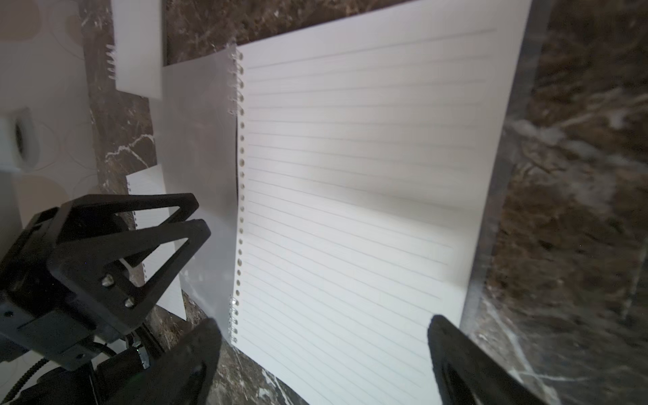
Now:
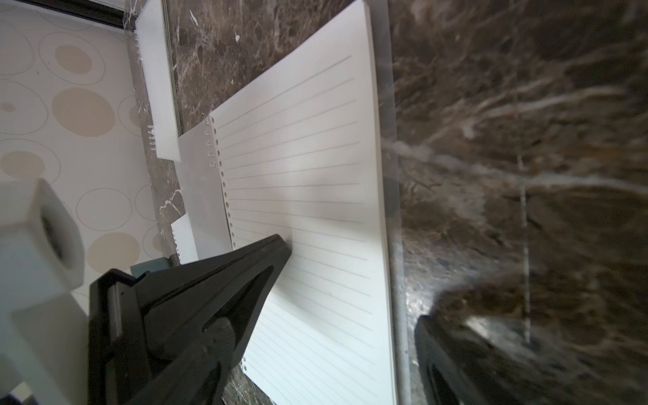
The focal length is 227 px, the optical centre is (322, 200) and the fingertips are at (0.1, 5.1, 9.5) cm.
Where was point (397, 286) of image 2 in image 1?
[479, 264]
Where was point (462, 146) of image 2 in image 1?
[604, 135]
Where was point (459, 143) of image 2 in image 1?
[601, 132]
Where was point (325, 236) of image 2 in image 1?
[394, 216]
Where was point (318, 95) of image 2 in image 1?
[432, 62]
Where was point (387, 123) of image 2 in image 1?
[513, 98]
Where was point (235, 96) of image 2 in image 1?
[290, 35]
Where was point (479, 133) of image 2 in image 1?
[629, 125]
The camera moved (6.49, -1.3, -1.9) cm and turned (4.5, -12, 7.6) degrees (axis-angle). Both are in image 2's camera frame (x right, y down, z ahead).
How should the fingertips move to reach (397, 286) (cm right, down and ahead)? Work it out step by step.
Match in image 1: (479, 264)
Lens distortion: small
Corrected for the turn = (479, 264) rotated by (-4.5, 12, -7.6) degrees = (579, 269)
Disparity in x = 579 - 397 = 182 px
Pixels from centre = 579 - 322 = 257 px
Depth = (focal length * move right - pixels from centre * move ahead) / disparity = (227 * 6.49 - 257 * (-1.9)) / 182 = (1473.23 - (-488.3)) / 182 = 1961.53 / 182 = 10.8 cm
Right of the camera ≈ 3.6 cm
Down from the camera ≈ 3.8 cm
From the fingertips = (right, down, depth) - fingertips = (3.6, 3.8, 10.8) - (0.1, 5.1, 9.5) = (3.5, -1.3, 1.3) cm
Would closing now pinch that exact spot? no
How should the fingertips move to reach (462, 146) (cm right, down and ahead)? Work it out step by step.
Match in image 1: (604, 135)
Lens distortion: small
Corrected for the turn = (604, 135) rotated by (-4.5, 12, -7.6) degrees = (740, 81)
Disparity in x = 740 - 462 = 278 px
Pixels from centre = 740 - 322 = 418 px
Depth = (focal length * move right - pixels from centre * move ahead) / disparity = (227 * 6.49 - 418 * (-1.9)) / 278 = (1473.23 - (-794.2)) / 278 = 2267.43 / 278 = 8.2 cm
Right of the camera = (x - centre x) * depth / focal length = (462 - 322) * 8.2 / 227 = 5.1 cm
Down from the camera = (y - centre y) * depth / focal length = (146 - 200) * 8.2 / 227 = -2.0 cm
From the fingertips = (right, down, depth) - fingertips = (5.1, -2.0, 8.2) - (0.1, 5.1, 9.5) = (5.0, -7.1, -1.3) cm
Would closing now pinch that exact spot? no
